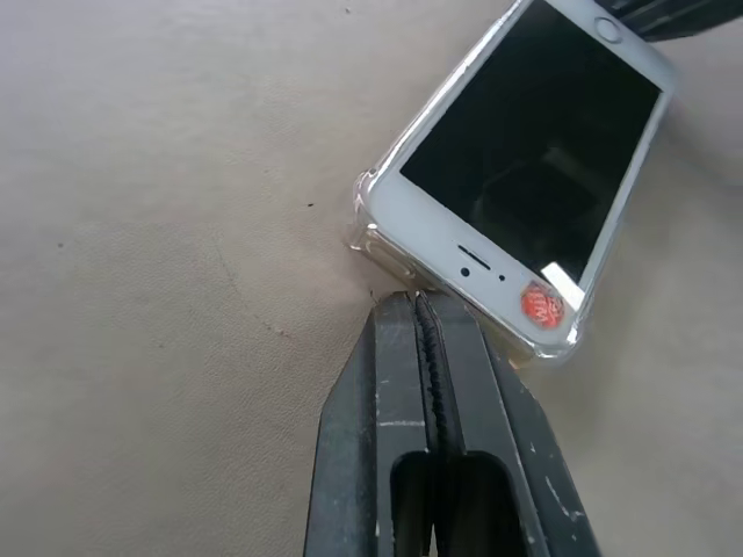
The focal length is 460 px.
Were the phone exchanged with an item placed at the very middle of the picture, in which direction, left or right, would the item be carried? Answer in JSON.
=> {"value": "right"}
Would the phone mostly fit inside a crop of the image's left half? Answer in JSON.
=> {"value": "no"}
